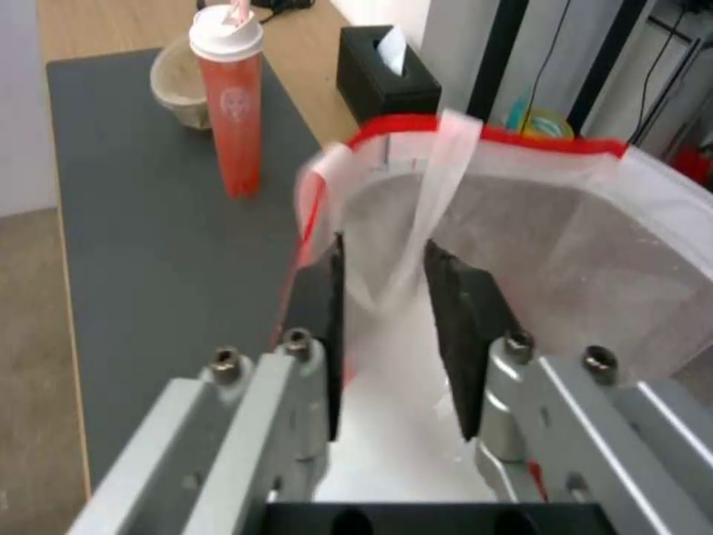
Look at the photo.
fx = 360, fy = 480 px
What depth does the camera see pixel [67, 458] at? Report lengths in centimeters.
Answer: About 102.9 cm from the camera.
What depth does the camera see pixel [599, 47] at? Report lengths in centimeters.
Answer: About 108.1 cm from the camera.
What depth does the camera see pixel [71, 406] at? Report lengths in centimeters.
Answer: About 109.8 cm from the camera.
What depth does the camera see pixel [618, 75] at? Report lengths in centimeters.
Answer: About 139.5 cm from the camera.
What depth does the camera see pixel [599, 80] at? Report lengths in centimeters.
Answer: About 108.7 cm from the camera.
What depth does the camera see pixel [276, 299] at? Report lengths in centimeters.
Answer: About 48.1 cm from the camera.
